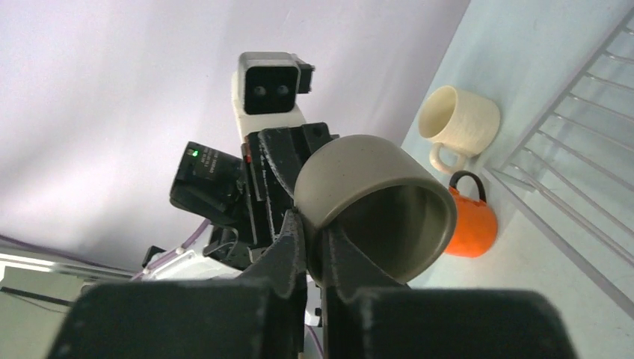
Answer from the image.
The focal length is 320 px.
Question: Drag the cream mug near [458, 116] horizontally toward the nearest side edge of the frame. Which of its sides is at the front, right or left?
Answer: Right

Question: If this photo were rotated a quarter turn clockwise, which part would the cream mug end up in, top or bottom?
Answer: Bottom

